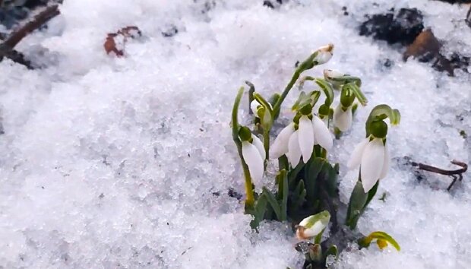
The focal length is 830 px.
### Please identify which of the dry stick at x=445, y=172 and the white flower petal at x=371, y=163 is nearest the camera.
The white flower petal, I think.

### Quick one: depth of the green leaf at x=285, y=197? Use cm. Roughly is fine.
Estimated at 36 cm.

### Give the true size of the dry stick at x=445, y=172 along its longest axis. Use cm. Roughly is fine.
Approximately 3 cm.

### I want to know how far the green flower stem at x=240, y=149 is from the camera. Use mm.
About 346 mm from the camera.

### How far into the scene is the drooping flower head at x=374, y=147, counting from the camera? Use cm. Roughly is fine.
Approximately 33 cm.

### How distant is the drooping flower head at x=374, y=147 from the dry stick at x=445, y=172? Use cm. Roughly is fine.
Somewhere around 9 cm.

